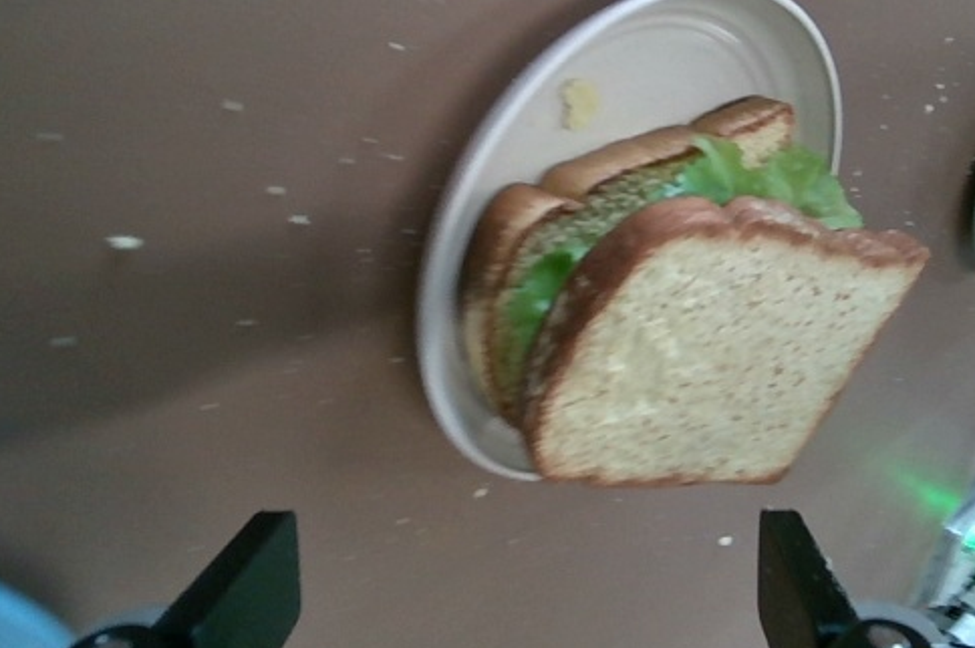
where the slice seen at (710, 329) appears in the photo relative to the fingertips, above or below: above
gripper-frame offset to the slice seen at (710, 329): right 5.1 cm, up 2.4 cm and forward 8.5 cm
